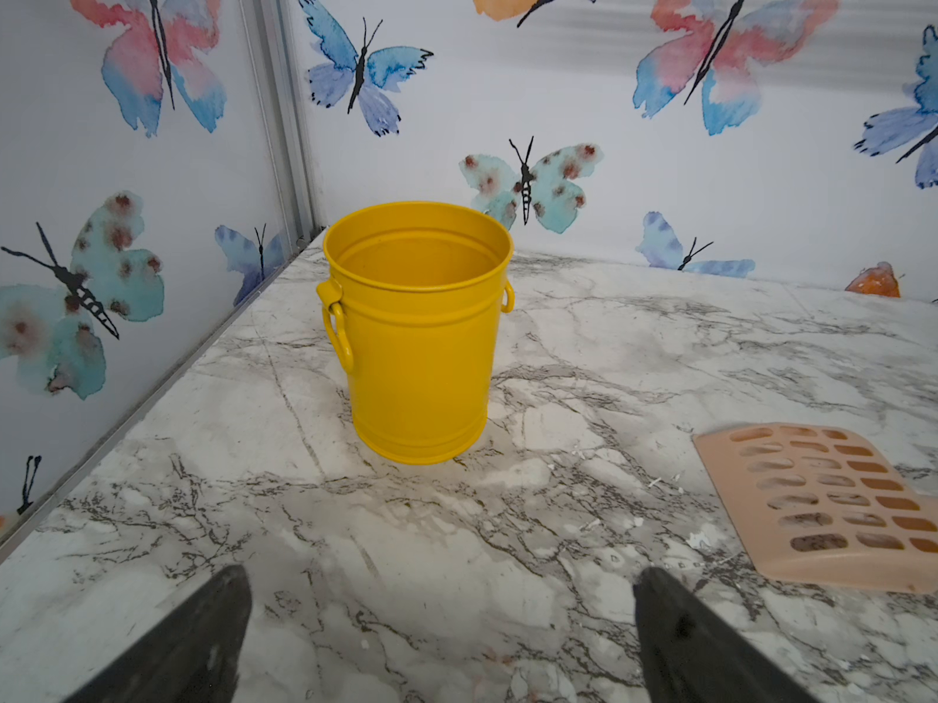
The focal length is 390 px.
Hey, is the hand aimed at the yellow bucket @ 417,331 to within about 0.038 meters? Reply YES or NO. YES
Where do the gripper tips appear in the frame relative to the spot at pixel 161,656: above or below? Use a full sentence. In the frame, the gripper tips are above the spot at pixel 161,656.
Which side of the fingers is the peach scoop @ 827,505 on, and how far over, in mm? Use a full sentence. To line the gripper up with the peach scoop @ 827,505, it needs to move 197 millimeters right.
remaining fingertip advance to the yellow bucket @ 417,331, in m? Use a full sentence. The along-axis distance from the fingertips to the yellow bucket @ 417,331 works out to 0.105 meters.
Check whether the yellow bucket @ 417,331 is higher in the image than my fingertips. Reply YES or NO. YES.
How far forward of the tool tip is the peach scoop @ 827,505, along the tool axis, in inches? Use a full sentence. Along the gripper's pointing direction, the peach scoop @ 827,505 lies ahead of the fingertips by 3.3 inches.
